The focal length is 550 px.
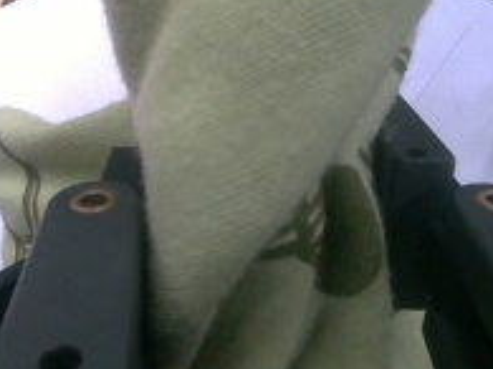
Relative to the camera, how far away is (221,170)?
6.9 centimetres

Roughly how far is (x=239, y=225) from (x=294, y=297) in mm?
18

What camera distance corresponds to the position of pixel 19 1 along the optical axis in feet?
1.375

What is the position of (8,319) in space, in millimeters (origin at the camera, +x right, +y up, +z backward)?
(-26, -15, -59)

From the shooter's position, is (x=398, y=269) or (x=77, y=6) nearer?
(x=398, y=269)

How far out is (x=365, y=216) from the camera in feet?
0.276

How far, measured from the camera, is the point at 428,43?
0.440 m

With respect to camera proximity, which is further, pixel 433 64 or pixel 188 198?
pixel 433 64

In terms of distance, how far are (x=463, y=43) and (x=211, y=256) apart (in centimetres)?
43.1

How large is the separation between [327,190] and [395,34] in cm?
2.6

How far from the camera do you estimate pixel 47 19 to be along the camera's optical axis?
1.339 ft

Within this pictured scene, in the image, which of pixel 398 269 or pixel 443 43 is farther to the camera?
pixel 443 43

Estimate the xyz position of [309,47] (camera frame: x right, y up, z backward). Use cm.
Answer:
(0.7, 1.6, -6.5)

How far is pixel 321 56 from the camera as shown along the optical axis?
0.066 m

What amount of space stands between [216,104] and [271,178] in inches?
0.46

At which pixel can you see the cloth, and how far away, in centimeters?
(264, 59), 6.6 centimeters

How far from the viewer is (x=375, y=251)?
0.277ft

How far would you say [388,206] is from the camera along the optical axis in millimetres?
89
